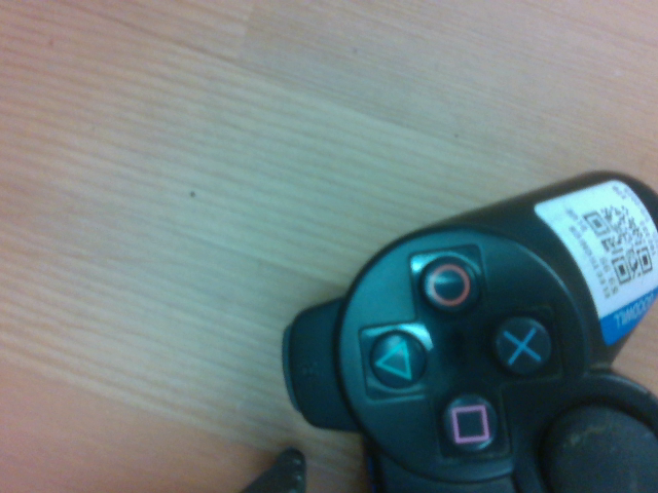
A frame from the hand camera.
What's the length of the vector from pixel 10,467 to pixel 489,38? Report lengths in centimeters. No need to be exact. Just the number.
18
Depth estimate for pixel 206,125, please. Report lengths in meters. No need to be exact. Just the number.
0.18
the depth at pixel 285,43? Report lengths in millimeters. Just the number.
178
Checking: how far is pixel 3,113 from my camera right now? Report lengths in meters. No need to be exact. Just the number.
0.17
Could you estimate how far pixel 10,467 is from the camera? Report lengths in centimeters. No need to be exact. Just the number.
17
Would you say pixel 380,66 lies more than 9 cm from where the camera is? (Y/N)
Y.
